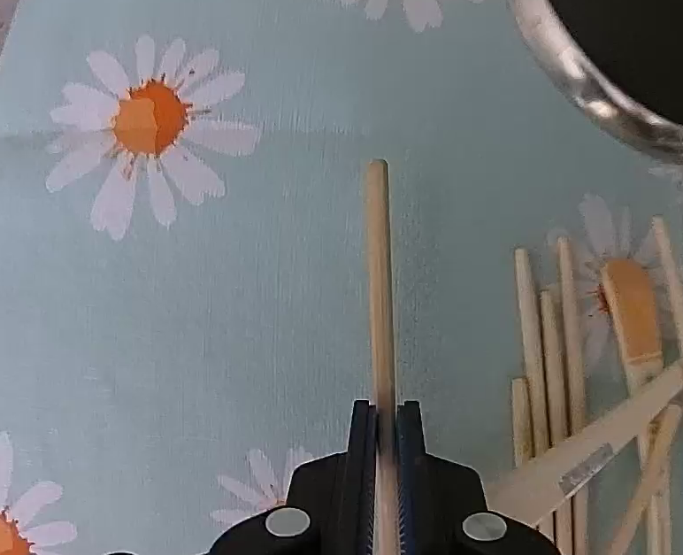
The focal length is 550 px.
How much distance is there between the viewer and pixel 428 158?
0.15 meters

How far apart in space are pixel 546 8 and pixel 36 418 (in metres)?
0.20

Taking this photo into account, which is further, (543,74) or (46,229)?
(543,74)

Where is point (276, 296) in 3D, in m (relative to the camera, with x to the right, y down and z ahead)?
(-0.017, 0.005, 0.142)

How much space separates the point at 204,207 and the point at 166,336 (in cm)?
3.6

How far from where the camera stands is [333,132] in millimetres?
149

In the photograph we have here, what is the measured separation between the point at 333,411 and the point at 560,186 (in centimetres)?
9.4

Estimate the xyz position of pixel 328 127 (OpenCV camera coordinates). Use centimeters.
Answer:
(-0.4, -4.2, 15.0)

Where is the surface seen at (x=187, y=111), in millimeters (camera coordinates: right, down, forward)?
(-44, -47, 146)

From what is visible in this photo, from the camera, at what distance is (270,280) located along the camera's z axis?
142mm

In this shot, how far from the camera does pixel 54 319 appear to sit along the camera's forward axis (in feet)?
0.45

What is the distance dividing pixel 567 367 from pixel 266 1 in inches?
5.63

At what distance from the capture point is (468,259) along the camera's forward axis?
0.486 feet

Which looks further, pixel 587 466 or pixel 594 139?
pixel 594 139

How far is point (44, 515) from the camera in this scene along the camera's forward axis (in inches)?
5.03

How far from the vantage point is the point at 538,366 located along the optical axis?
14.4 centimetres

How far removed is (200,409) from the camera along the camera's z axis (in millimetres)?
136

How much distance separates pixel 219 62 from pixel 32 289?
84 millimetres

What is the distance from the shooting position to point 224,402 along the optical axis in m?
0.14

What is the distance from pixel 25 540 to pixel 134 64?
14.3 cm

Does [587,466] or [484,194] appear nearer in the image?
[587,466]
